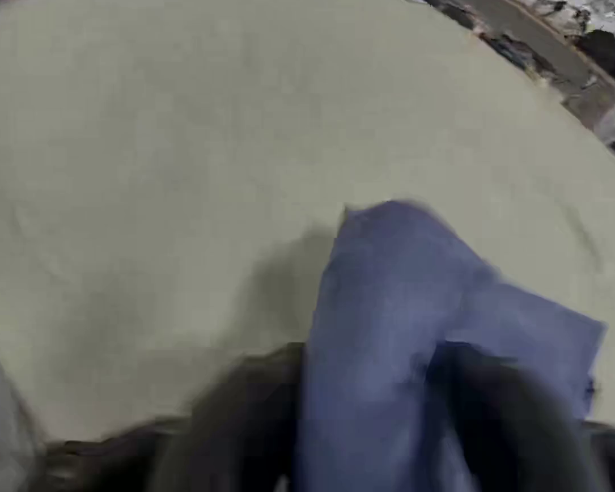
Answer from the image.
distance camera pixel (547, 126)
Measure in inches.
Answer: 18.2 inches
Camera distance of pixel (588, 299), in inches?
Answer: 9.0 inches
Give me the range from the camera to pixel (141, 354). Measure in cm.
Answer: 13.5 centimetres
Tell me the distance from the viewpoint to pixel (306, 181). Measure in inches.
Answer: 8.5 inches
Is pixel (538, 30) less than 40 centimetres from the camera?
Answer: No
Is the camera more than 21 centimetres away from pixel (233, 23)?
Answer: Yes
